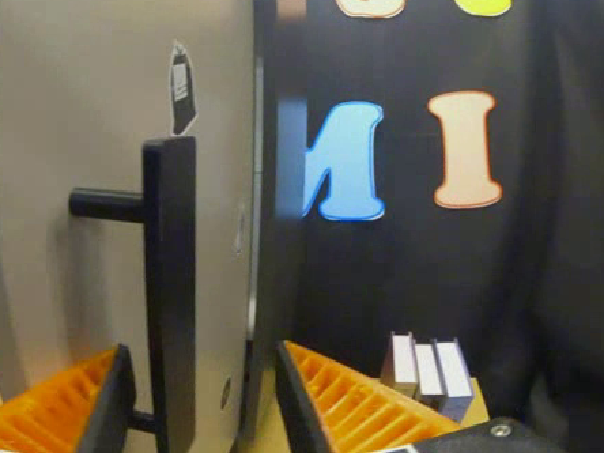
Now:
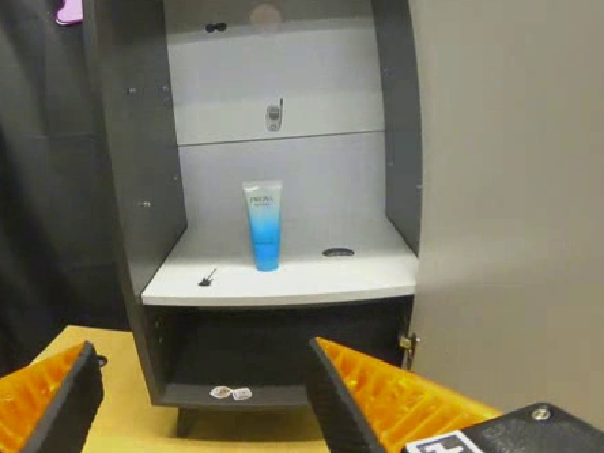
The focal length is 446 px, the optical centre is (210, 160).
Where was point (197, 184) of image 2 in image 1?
hidden
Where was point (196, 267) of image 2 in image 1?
hidden
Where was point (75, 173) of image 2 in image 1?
hidden
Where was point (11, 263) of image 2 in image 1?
out of view
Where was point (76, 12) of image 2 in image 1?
hidden
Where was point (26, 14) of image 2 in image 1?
hidden
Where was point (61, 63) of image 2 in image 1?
hidden
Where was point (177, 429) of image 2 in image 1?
hidden
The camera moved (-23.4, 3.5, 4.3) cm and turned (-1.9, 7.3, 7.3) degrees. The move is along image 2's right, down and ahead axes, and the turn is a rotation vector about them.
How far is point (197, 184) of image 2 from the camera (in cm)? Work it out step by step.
In image 1: hidden, so can't triangulate
Depth: about 74.9 cm
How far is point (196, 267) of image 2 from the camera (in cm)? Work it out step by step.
In image 1: hidden, so can't triangulate
Depth: about 57.5 cm
